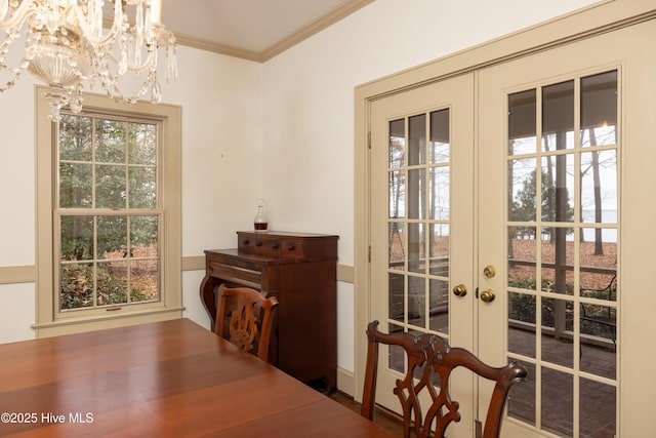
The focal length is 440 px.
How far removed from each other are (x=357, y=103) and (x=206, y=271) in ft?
6.04

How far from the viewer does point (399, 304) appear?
2.83 m

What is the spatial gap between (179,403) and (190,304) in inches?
101

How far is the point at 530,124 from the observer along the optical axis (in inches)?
84.1

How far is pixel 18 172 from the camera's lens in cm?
306

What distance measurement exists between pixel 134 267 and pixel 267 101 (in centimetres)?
184

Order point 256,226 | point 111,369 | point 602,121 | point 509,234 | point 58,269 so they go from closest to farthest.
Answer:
point 111,369 → point 602,121 → point 509,234 → point 58,269 → point 256,226

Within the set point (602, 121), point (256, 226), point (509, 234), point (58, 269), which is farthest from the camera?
point (256, 226)

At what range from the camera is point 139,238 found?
3.61 meters

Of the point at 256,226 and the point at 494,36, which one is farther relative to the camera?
the point at 256,226

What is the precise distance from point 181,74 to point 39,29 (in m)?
2.31

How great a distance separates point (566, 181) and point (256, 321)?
1530mm

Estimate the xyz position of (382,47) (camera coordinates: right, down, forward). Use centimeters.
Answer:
(36, -111, 287)

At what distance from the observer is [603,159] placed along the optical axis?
6.17 ft

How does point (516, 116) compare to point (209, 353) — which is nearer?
point (209, 353)

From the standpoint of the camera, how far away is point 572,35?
192 cm

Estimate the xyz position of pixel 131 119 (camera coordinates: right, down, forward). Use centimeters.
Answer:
(-158, -80, 356)

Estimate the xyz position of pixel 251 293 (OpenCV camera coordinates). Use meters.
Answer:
(-0.34, 0.34, 2.00)

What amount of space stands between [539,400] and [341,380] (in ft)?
4.82

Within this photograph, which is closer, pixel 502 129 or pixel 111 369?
pixel 111 369

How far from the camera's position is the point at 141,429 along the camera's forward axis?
114 cm

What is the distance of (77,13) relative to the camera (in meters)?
1.43

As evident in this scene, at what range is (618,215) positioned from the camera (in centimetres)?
183
